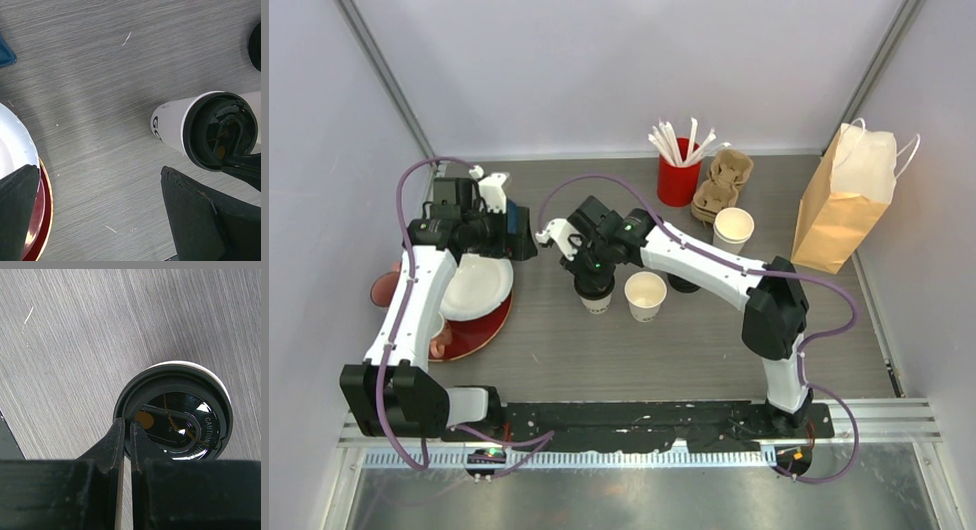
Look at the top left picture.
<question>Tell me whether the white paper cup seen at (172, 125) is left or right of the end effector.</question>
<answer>The white paper cup seen at (172, 125)? right.</answer>
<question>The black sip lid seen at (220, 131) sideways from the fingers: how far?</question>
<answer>Roughly 12 cm to the right for the black sip lid seen at (220, 131).</answer>
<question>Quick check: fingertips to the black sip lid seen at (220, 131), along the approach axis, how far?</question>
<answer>I'd say 8 cm.</answer>
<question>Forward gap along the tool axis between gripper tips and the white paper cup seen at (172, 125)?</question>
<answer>Still 11 cm.</answer>
